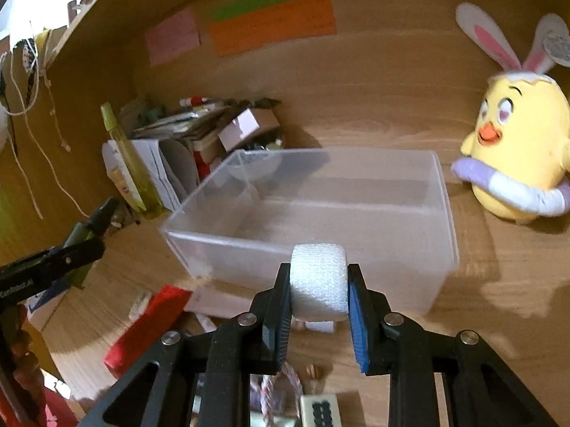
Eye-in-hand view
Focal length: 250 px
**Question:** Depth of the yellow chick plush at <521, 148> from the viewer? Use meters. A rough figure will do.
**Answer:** 0.18 meters or so.

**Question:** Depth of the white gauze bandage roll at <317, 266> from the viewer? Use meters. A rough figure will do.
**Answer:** 0.11 meters or so.

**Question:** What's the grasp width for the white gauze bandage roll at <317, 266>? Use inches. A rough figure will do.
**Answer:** Looks like 1 inch.

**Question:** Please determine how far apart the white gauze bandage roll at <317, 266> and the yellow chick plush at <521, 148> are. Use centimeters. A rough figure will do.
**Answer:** Somewhere around 23 centimeters.

